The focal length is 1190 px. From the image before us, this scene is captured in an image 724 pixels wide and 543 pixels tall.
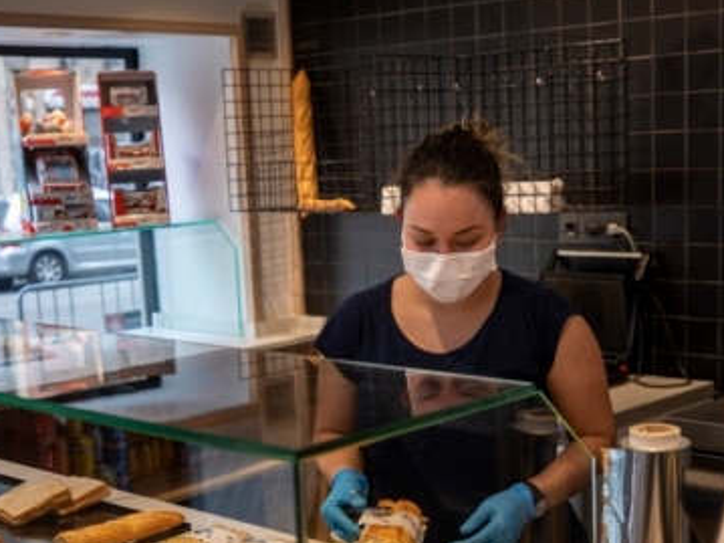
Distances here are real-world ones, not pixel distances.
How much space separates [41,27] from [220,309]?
124cm

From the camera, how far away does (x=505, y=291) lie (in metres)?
2.07

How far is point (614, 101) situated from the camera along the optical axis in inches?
148

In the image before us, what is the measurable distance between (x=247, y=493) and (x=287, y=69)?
10.3 feet

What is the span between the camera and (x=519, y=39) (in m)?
4.01

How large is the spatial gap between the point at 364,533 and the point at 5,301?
324 centimetres

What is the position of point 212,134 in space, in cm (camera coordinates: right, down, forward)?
(-58, -54, 468)

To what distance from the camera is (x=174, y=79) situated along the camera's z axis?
477cm

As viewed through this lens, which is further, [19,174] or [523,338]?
[19,174]

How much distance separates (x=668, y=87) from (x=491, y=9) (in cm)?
75

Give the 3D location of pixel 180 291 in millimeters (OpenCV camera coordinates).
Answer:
(-718, 80, 4711)

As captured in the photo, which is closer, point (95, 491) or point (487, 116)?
point (95, 491)

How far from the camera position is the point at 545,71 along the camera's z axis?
3.90 meters

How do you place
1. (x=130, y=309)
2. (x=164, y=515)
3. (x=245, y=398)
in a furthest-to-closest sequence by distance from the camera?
(x=130, y=309)
(x=164, y=515)
(x=245, y=398)

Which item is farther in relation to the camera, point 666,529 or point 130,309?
point 130,309

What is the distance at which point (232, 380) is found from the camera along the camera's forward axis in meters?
1.59

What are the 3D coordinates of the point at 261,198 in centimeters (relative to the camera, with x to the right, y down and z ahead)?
(-39, -28, 465)

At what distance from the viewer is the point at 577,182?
3.85 meters

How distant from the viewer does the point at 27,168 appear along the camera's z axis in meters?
4.21

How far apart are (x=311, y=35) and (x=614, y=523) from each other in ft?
12.0

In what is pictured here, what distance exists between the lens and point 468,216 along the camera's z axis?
6.52 feet

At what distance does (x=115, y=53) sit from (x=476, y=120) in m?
2.90

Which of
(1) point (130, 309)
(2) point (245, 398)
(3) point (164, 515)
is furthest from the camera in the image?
(1) point (130, 309)
